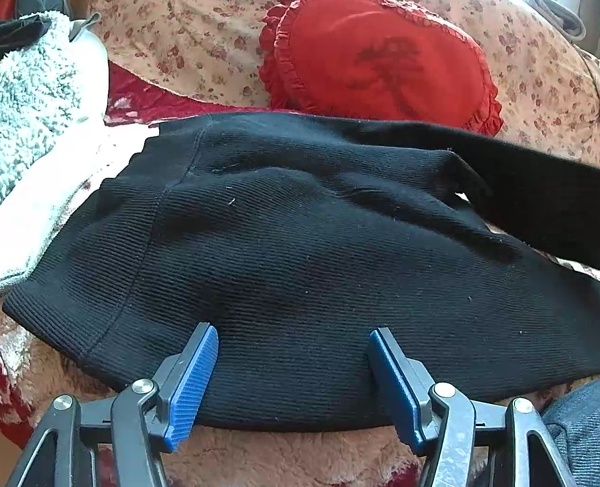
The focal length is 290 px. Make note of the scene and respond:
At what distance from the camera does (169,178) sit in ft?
0.480

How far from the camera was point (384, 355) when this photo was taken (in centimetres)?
9.3

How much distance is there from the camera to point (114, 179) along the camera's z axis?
0.464ft

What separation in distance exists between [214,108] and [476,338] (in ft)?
1.308

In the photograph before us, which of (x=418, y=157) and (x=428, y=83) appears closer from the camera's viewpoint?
(x=418, y=157)

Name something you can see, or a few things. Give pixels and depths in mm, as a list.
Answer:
- black pants [296,256]: 127 mm
- red heart-shaped cushion [381,58]: 355 mm
- plush cream-and-red blanket [278,469]: 98 mm

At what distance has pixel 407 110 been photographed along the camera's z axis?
0.389m

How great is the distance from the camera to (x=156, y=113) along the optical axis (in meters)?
0.335

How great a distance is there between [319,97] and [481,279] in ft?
1.154

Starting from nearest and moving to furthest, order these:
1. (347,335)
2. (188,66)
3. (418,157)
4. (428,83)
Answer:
(347,335) → (418,157) → (428,83) → (188,66)

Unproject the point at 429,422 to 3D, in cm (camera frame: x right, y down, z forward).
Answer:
(3.5, 4.7, 6.2)

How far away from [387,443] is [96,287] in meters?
0.150

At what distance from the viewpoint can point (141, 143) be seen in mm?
239

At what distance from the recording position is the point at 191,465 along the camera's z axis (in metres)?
0.093

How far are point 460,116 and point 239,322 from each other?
18.53 inches

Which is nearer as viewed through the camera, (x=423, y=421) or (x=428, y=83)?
(x=423, y=421)

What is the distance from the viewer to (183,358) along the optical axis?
82mm

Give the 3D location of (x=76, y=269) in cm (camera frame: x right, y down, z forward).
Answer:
(-10.6, 1.0, 10.8)
